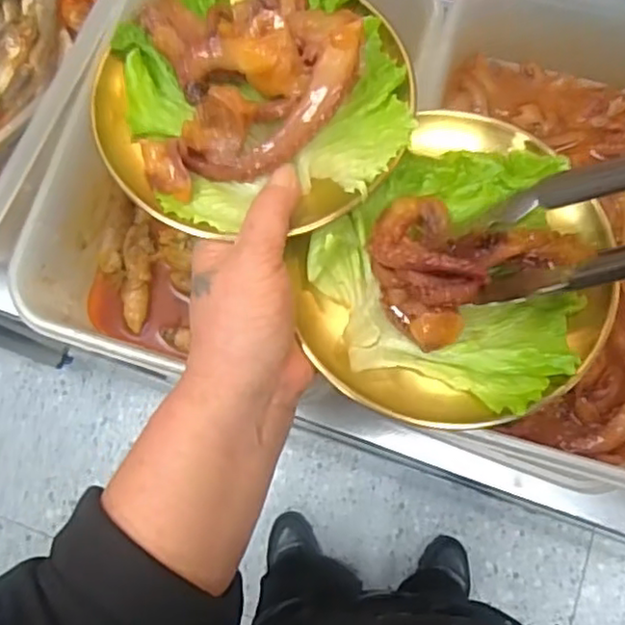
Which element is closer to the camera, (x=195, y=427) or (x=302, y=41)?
(x=195, y=427)

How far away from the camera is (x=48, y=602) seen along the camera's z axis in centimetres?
27.4

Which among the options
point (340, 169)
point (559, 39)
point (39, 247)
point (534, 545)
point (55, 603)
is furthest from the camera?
point (534, 545)

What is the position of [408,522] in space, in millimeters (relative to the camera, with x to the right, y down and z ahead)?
(178, 388, 1229)

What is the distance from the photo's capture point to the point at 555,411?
0.444m

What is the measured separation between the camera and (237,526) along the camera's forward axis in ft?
0.988

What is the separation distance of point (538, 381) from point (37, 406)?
46.38 inches

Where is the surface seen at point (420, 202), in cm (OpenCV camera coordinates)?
(5.3, -5.4, 32.8)

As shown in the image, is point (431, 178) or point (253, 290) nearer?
point (253, 290)

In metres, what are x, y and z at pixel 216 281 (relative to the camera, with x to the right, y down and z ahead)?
(-0.044, -0.014, 0.299)

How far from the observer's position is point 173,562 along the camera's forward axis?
10.97 inches

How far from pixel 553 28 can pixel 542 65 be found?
2.8 centimetres

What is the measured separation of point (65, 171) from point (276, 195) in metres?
0.181

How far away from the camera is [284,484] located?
125.3 centimetres

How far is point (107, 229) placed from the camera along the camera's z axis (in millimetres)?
488

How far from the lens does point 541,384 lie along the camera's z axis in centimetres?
31.3

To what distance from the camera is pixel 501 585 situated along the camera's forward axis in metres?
1.207

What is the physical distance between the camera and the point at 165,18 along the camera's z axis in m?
0.356

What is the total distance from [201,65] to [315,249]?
111mm

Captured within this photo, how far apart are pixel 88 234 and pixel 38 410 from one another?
93.9 cm

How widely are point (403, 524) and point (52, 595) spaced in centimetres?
103.2

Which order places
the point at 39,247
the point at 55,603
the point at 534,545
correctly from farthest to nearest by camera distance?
the point at 534,545 → the point at 39,247 → the point at 55,603
